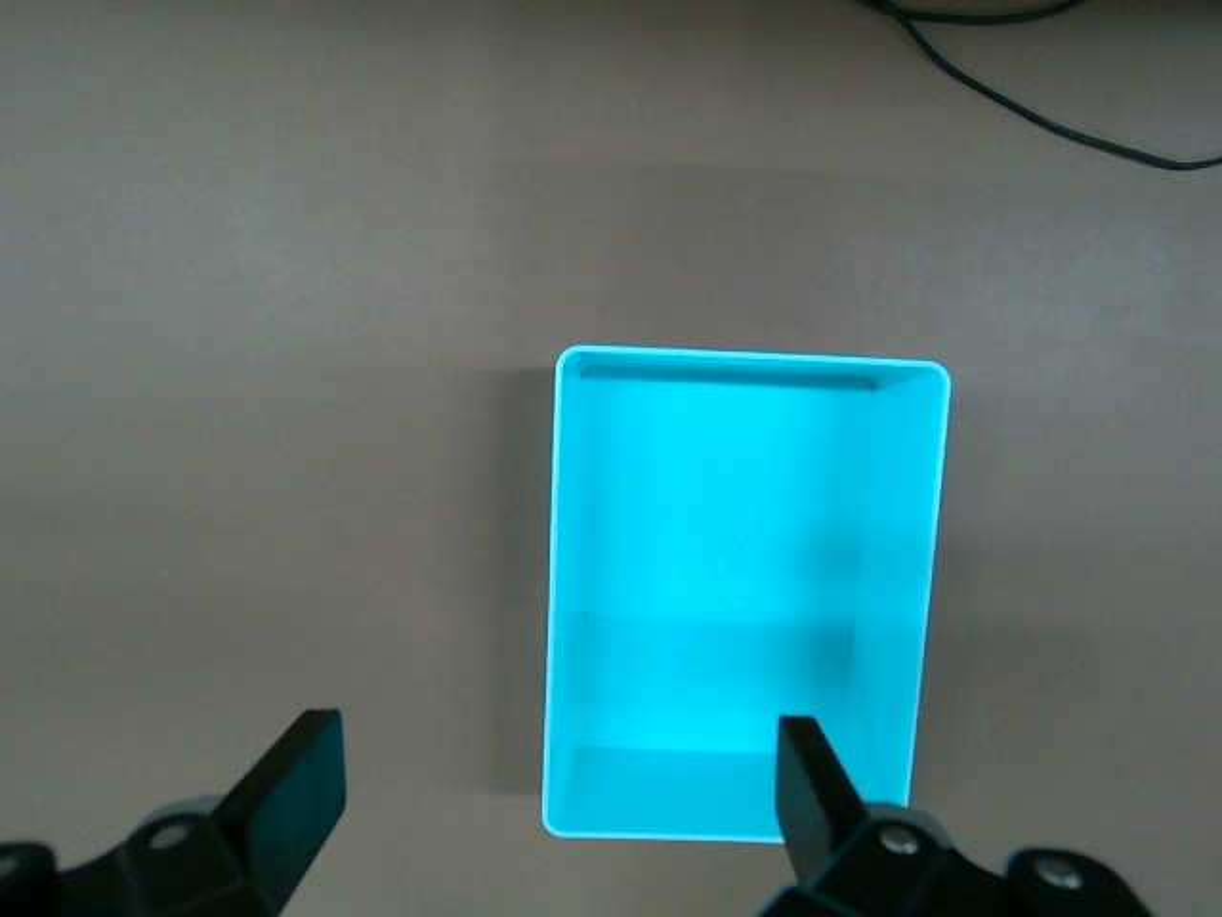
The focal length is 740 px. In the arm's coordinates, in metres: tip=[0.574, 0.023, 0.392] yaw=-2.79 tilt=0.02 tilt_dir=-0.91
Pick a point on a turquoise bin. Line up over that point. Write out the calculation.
Turquoise bin: pixel (745, 497)
Spot straight below the gripper: (599, 490)
Offset right in the image ~ 0.110 m
Offset up in the image ~ -0.007 m
Image right, in the arm's axes = (cos(yaw), sin(yaw)) = (cos(-2.79), sin(-2.79)) = (-0.939, -0.344)
Image up, in the arm's axes = (-sin(yaw), cos(yaw)) = (0.344, -0.939)
Move = offset right * image right + offset up * image up = 0.110 * (-0.939, -0.344) + (-0.007) * (0.344, -0.939) = (-0.106, -0.031) m
Goal = tip + move = (0.574, 0.023) + (-0.106, -0.031) = (0.468, -0.008) m
Distance to move = sqrt((-0.106)**2 + (-0.031)**2) = 0.110 m
Lined up to begin with (within 0.02 m)? 0.110 >= 0.02, so no
